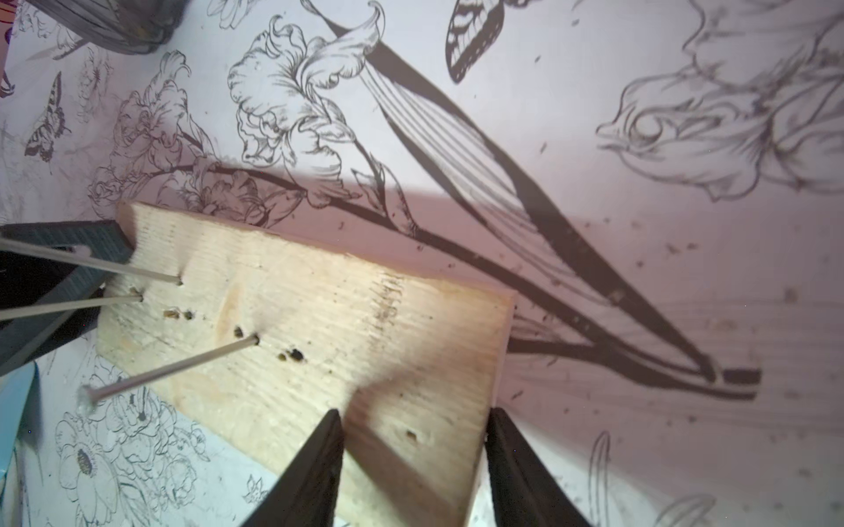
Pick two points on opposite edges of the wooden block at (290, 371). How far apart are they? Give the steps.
Real size ≈ 7.6 cm
Edges: (267, 467), (322, 248)
Apparent size = √((322 − 267)² + (467 − 248)²) = 226 px
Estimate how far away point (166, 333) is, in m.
0.130
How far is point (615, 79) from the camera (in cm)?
10.8
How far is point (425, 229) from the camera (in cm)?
13.2
